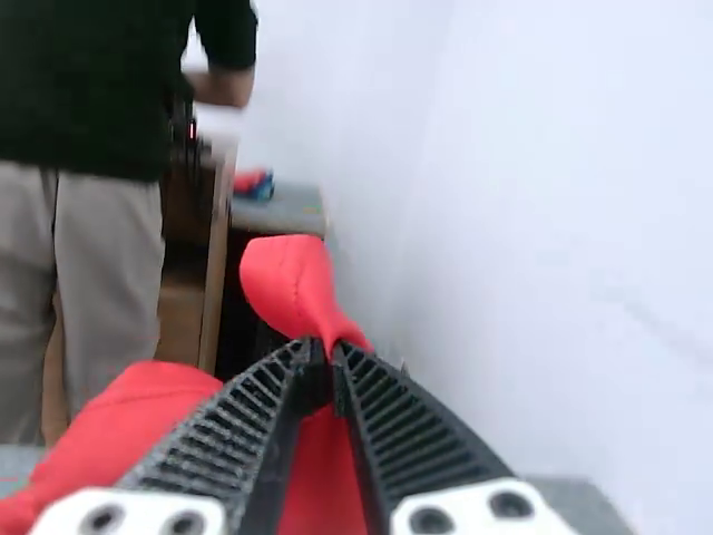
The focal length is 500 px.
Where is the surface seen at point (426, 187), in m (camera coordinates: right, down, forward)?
(0.185, -0.177, 1.235)

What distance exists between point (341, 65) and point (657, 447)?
52.02 inches

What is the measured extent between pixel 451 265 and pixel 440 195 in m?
0.176

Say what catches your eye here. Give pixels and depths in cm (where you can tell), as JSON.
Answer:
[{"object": "wooden cabinet", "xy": [208, 269]}, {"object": "red shirt", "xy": [286, 287]}, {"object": "white wall", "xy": [556, 222], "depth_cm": 74.1}]

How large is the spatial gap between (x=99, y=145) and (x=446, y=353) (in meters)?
0.758

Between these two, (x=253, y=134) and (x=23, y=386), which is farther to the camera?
(x=253, y=134)

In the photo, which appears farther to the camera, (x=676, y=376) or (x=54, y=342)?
(x=54, y=342)

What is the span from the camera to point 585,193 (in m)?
0.684

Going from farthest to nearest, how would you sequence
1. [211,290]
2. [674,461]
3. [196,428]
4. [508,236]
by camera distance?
1. [211,290]
2. [508,236]
3. [674,461]
4. [196,428]

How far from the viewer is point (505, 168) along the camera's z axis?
2.918 feet

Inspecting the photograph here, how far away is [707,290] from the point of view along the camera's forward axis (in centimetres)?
50.0

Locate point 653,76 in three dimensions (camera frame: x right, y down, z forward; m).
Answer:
(0.348, -0.211, 0.582)

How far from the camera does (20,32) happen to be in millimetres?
631

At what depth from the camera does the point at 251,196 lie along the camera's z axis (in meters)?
1.441

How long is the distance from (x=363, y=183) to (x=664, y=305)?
3.533ft

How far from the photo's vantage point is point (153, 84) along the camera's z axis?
2.417 ft

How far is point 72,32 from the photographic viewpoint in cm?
65.4

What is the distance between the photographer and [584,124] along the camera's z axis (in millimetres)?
695
